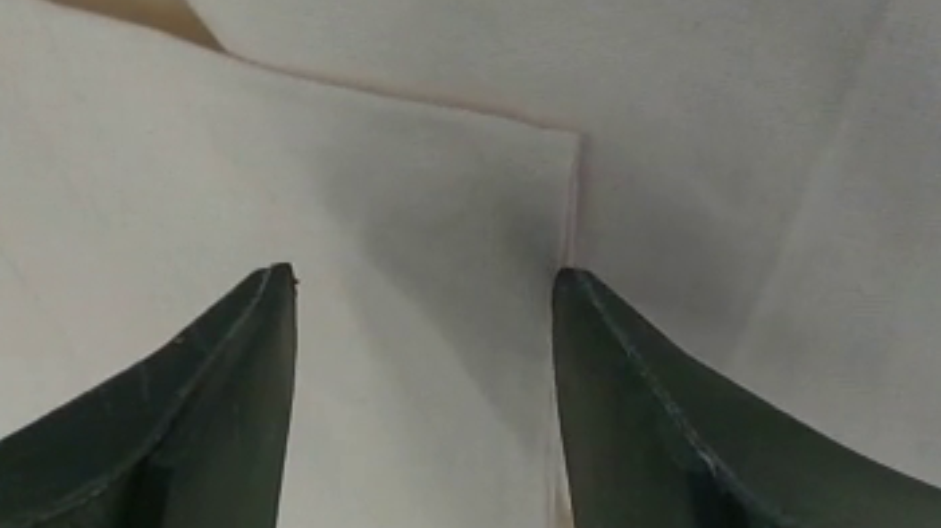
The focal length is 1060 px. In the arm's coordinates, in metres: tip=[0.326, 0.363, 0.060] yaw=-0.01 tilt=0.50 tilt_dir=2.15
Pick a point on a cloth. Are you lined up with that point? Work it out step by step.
Cloth: pixel (30, 178)
Going straight down, the gripper lands at: (450, 238)
Gap right in the image ≈ -0.099 m
Gap up in the image ≈ -0.019 m (measured in the arm's xy plane; from this camera angle, the point appears above the landing spot)
Image right, in the arm's axes = (cos(yaw), sin(yaw)) = (cos(-0.01), sin(-0.01)) = (1.000, -0.010)
Image up, in the arm's axes = (-sin(yaw), cos(yaw)) = (0.010, 1.000)
Move = gap right · image right + gap up · image up = -0.099 · (1.000, -0.010) + (-0.019) · (0.010, 1.000) = (-0.099, -0.018) m
New position = tip + move = (0.326, 0.363) + (-0.099, -0.018) = (0.227, 0.345) m
Distance to move = √((-0.099)² + (-0.018)²) = 0.101 m
Lined up (within 0.02 m)? 0.101 ≥ 0.02, so no
